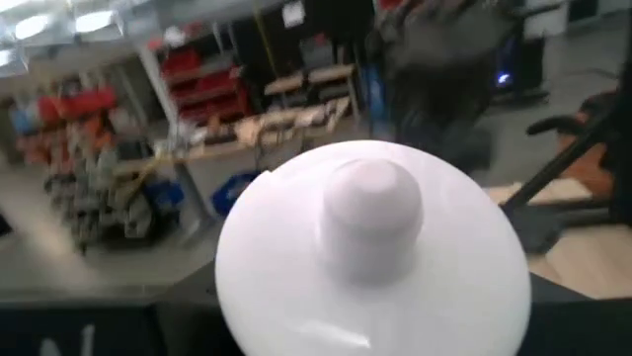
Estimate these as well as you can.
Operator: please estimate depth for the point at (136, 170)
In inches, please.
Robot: ~94.5 in.
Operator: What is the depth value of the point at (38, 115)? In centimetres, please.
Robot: ~238.1 cm.
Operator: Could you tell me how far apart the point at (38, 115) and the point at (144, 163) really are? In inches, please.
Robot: ~34.2 in.
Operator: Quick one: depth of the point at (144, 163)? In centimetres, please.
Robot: ~242.5 cm.
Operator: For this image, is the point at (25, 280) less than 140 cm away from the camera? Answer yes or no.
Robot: No.
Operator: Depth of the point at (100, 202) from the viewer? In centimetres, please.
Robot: ~267.6 cm.
